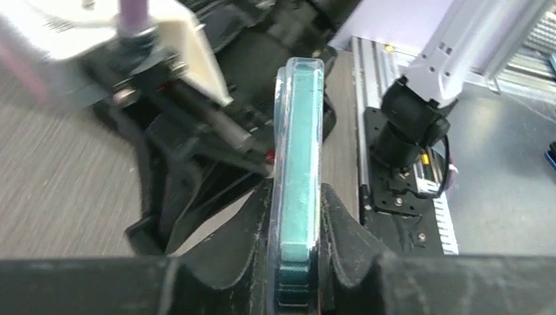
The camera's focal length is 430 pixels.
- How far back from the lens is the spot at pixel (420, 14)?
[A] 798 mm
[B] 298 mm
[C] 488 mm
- [A]
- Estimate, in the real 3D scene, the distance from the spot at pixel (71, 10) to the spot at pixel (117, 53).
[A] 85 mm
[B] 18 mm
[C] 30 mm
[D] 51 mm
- [B]
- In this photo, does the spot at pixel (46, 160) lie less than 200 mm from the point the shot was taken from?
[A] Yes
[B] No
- [B]
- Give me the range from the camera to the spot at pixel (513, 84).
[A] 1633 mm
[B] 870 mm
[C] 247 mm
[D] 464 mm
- [B]
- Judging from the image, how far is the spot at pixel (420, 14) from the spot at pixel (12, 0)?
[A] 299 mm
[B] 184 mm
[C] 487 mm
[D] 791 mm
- [D]
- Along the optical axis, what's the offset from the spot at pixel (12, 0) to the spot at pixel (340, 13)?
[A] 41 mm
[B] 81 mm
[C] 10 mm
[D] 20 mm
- [B]
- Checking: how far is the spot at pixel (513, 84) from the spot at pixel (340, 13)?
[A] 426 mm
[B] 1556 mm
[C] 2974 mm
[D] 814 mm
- [D]
